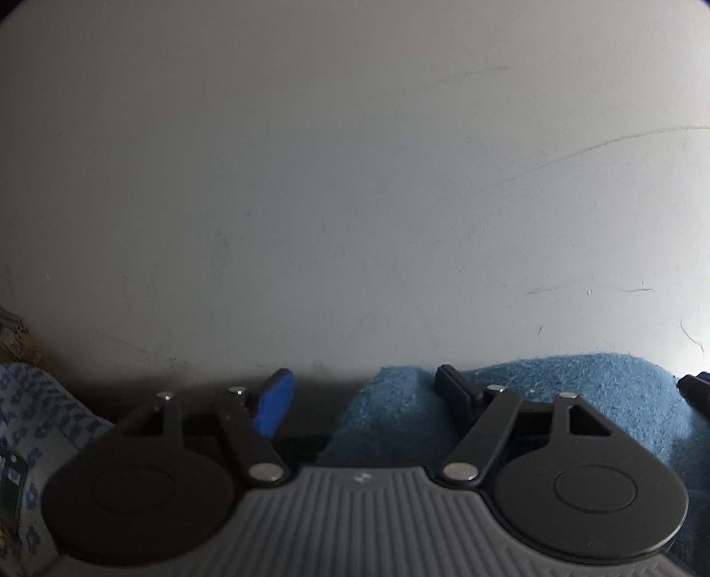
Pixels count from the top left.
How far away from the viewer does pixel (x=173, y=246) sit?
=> Maybe 6.5 in.
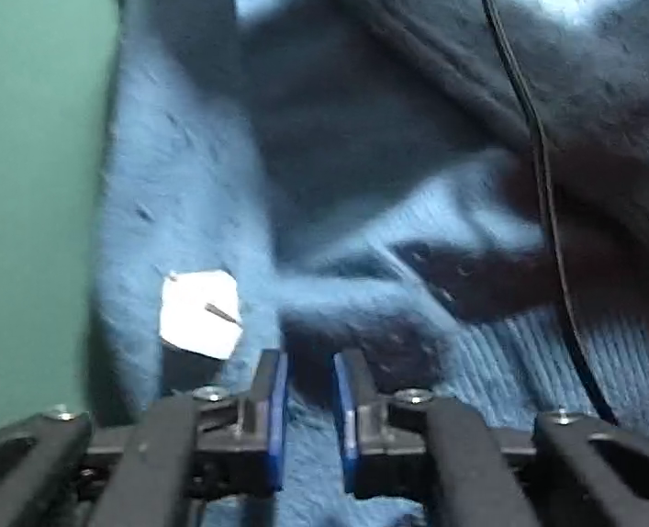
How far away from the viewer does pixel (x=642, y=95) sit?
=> Maybe 9.4 in.
